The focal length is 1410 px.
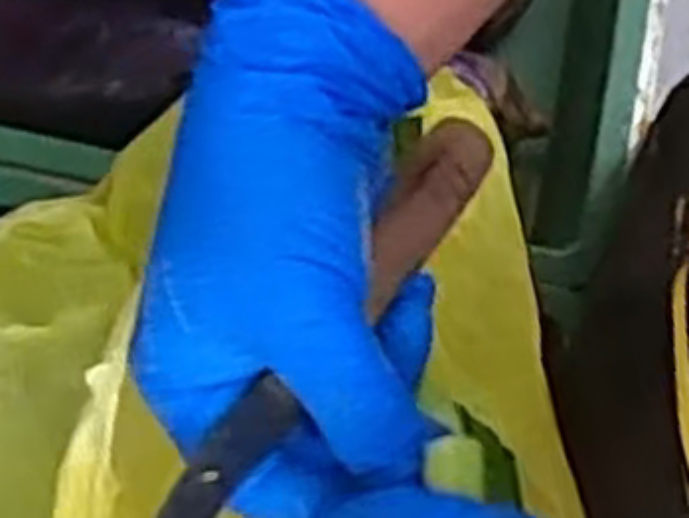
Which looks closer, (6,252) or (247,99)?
(247,99)

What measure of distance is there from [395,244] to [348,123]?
0.183 ft

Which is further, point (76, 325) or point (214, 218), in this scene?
point (76, 325)

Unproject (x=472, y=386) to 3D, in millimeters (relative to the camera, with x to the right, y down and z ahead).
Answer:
(40, 39, 440)

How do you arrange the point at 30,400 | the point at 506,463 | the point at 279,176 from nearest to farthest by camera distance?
1. the point at 279,176
2. the point at 506,463
3. the point at 30,400

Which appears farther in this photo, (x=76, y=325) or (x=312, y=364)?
(x=76, y=325)

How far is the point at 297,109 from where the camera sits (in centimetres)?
34.3

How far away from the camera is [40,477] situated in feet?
1.591

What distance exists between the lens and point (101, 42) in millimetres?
620

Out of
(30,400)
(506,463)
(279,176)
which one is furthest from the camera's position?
(30,400)

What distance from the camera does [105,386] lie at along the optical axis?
37.4cm

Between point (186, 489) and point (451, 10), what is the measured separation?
13.9 centimetres

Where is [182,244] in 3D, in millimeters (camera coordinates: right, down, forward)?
(-40, -4, 348)

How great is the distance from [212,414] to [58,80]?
29.6 centimetres

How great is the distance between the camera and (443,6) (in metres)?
0.365

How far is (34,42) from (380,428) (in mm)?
336

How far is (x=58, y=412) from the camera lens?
494mm

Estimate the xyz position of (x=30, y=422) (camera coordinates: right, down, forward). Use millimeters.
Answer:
(-107, 55, 490)

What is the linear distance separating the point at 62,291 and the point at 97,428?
150mm

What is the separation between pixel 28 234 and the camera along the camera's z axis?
1.728ft

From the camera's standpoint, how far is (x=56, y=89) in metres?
0.616

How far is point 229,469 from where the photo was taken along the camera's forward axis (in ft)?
1.170

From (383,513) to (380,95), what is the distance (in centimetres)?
10.7
